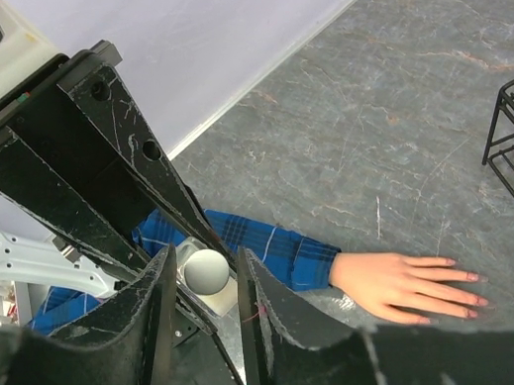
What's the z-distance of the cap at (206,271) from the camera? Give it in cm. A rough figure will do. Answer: 14
